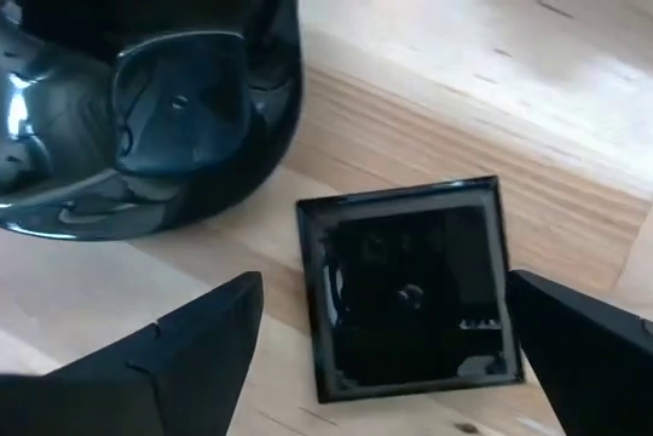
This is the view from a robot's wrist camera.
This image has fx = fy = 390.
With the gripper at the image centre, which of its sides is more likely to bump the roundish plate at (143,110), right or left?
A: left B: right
A
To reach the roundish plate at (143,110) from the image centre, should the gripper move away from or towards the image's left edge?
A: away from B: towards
B
